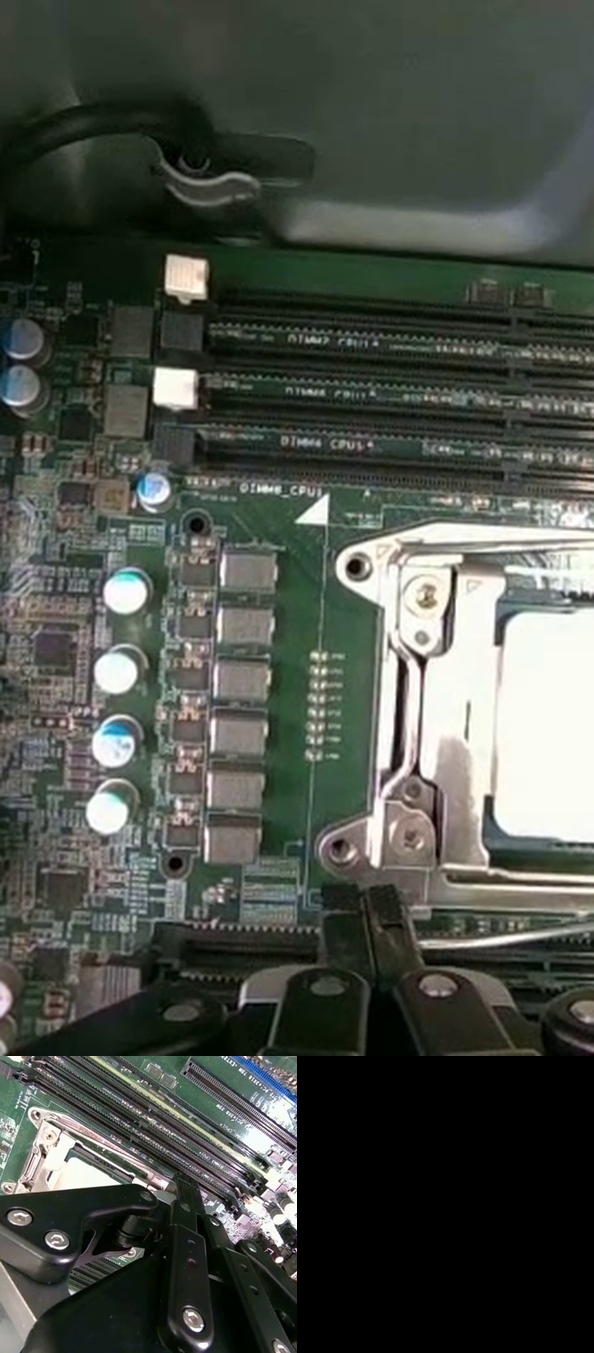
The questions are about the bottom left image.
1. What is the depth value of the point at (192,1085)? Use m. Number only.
0.139
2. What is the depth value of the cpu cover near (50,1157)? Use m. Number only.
0.160
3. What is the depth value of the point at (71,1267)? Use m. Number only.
0.074
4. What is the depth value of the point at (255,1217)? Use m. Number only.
0.174
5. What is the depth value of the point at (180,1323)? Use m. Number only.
0.060
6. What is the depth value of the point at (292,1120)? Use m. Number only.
0.143
